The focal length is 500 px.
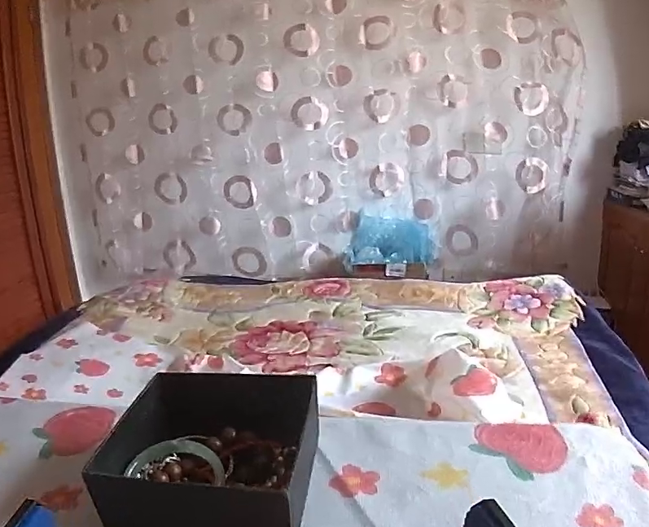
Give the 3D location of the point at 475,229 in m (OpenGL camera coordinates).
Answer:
(0.651, 0.165, -2.114)

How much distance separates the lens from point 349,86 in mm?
2033

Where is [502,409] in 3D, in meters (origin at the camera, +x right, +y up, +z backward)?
(0.277, -0.210, -0.714)

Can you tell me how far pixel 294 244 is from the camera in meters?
2.228

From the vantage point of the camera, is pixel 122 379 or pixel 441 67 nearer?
pixel 122 379

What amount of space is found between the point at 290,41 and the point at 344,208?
0.769m

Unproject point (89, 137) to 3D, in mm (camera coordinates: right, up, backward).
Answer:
(-1076, 642, -2147)

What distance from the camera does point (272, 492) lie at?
0.786 ft

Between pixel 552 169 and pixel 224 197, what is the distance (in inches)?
56.50

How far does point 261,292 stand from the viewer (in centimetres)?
151.2

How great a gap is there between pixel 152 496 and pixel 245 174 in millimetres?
1992

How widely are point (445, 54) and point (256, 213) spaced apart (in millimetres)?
1085

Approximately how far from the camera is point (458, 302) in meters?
1.368

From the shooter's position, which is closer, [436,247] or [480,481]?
[480,481]

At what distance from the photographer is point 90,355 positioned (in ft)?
3.481

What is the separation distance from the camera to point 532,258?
2101 mm

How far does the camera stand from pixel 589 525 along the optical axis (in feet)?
0.862

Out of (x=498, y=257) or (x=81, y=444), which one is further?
(x=498, y=257)

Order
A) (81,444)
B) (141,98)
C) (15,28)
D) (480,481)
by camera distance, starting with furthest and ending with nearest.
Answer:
(141,98) → (15,28) → (81,444) → (480,481)

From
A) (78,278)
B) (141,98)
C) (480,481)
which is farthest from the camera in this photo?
(78,278)

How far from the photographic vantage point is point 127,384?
98.8 centimetres

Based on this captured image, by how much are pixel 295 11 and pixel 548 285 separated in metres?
1.464

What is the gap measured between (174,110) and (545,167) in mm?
1608
